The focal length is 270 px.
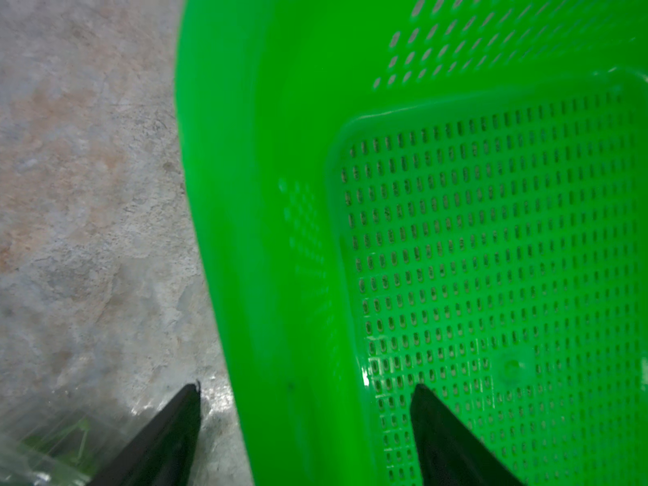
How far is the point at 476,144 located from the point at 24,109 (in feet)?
0.772

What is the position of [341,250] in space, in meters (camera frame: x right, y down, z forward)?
(0.009, 0.004, 0.151)

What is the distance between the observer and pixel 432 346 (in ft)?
0.531

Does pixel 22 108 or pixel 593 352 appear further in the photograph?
pixel 593 352

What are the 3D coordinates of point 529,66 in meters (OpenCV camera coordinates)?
(0.100, -0.080, 0.138)

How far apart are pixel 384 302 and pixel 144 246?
13.6 centimetres

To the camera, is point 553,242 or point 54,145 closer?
point 54,145

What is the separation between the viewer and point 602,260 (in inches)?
6.52

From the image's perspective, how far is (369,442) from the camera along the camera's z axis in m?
0.161

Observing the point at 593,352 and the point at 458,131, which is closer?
the point at 458,131

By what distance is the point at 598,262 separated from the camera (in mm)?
166

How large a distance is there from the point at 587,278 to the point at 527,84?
0.109 meters

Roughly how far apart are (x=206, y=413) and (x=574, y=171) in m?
0.247

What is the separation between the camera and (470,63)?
0.413 feet

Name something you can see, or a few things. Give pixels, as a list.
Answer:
- green basket (274, 209)

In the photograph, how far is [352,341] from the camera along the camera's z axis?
0.504 ft

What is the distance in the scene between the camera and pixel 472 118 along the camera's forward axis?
149mm

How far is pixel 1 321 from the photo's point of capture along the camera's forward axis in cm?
14.0
